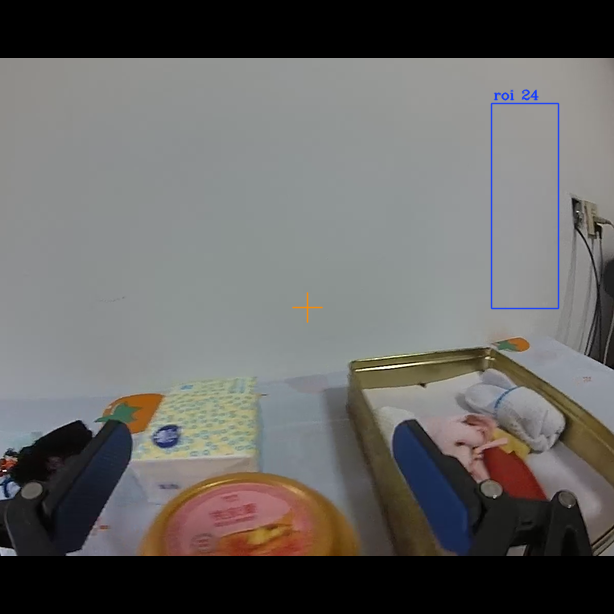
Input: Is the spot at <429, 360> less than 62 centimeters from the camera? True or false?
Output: True
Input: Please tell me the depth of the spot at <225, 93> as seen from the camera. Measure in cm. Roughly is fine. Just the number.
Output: 31
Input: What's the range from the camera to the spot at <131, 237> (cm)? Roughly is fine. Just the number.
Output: 33
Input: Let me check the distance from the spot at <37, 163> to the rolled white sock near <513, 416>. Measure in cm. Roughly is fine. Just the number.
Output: 61
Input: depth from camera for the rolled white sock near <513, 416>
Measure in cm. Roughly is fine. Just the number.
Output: 23
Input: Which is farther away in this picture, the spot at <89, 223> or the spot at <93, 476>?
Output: spot at <89, 223>
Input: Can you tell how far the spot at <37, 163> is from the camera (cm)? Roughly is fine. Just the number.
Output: 27
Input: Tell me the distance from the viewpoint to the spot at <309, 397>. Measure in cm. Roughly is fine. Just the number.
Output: 37
